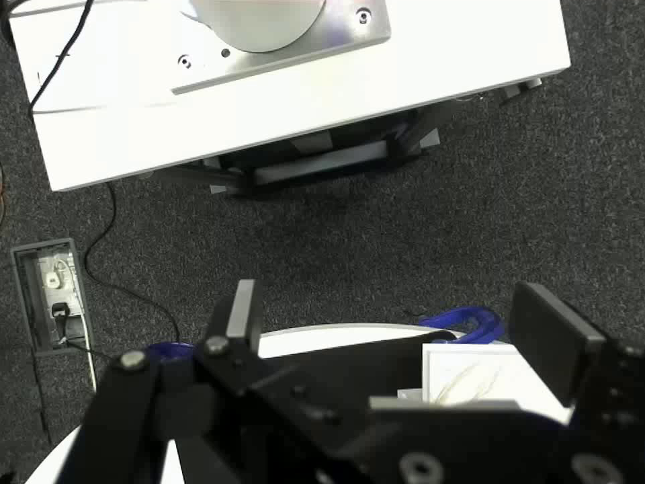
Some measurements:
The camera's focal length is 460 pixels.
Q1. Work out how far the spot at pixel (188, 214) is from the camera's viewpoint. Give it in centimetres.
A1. Approximately 130.1 centimetres

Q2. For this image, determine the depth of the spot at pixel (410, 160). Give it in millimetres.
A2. Approximately 1254 millimetres

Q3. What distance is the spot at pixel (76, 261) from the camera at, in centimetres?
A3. Approximately 133.3 centimetres

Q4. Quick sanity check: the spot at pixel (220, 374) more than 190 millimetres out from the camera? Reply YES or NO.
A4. NO

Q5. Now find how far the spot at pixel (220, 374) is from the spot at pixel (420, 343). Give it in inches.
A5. Approximately 18.9 inches

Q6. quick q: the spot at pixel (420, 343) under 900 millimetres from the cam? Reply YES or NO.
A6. YES

